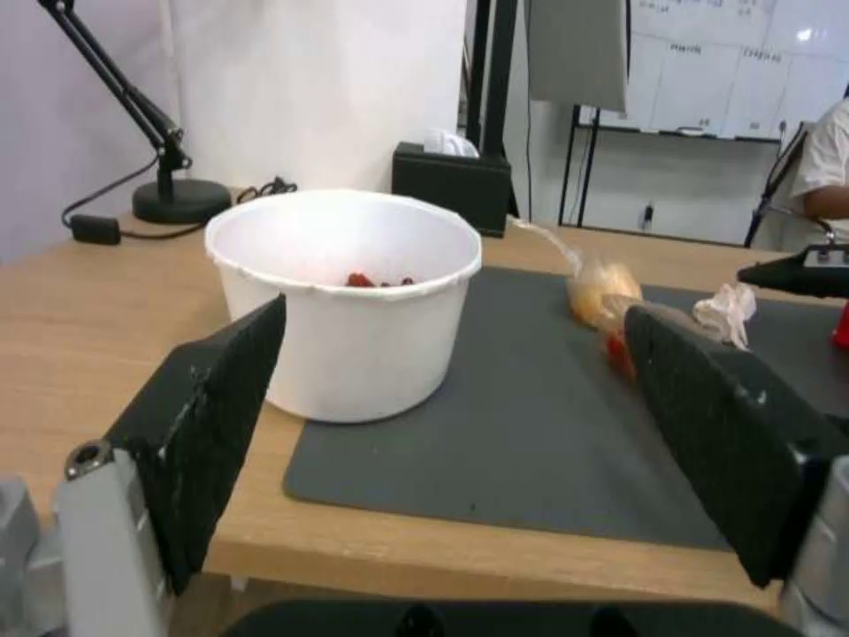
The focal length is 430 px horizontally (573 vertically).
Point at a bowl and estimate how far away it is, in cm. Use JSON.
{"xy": [354, 292], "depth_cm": 28.1}
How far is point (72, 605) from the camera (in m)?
0.057
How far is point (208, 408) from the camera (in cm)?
8.7
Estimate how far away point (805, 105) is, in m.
2.818
